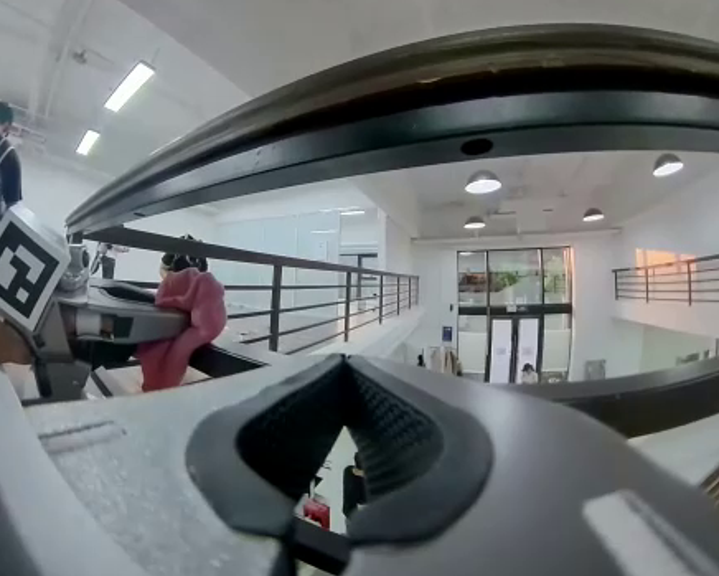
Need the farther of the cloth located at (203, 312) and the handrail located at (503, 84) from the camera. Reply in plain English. Looks like the cloth.
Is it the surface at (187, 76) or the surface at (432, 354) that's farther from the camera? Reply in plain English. I'd go with the surface at (432, 354).
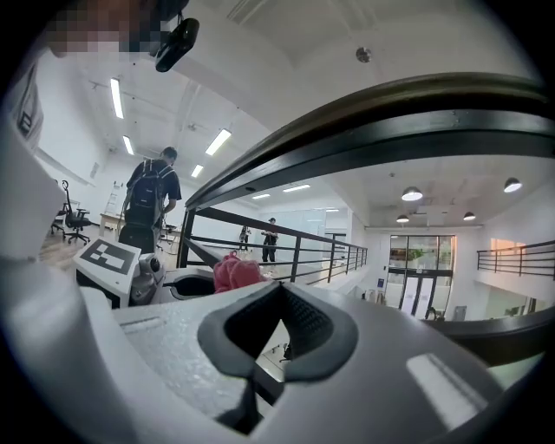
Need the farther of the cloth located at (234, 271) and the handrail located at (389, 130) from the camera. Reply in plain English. Looks like the cloth.
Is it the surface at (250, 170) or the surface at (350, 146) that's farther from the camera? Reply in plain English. I'd go with the surface at (250, 170).
